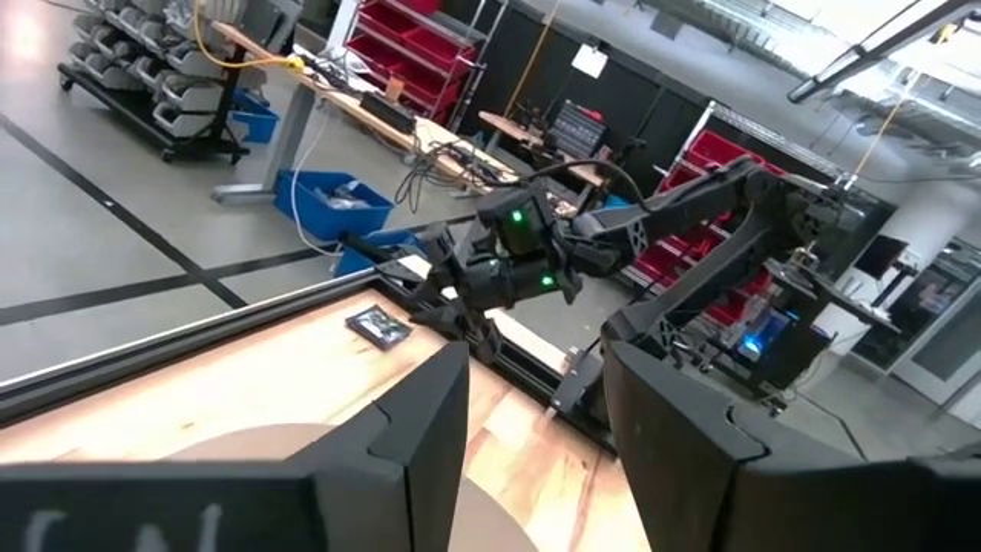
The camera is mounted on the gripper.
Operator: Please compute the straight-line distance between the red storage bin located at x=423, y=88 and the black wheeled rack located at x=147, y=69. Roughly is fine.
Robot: About 90 in
